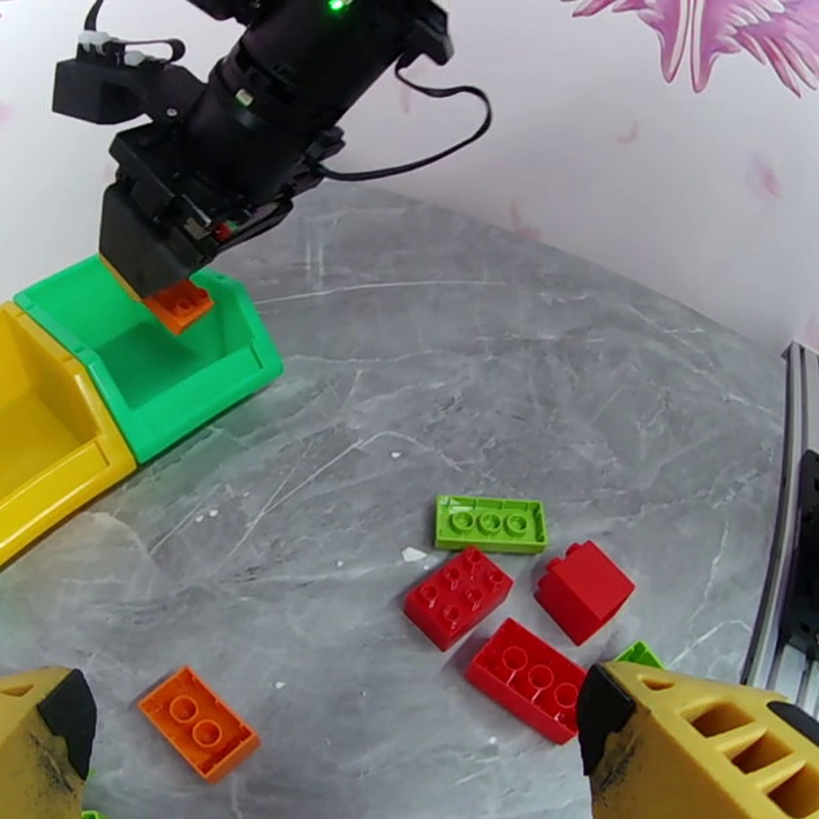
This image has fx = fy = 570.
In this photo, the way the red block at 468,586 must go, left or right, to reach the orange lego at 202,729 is left.
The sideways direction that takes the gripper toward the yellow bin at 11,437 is left.
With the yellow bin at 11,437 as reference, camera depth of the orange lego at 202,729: closer.
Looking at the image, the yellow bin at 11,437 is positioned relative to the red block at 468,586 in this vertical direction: up.
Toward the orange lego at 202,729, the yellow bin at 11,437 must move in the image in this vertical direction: down.
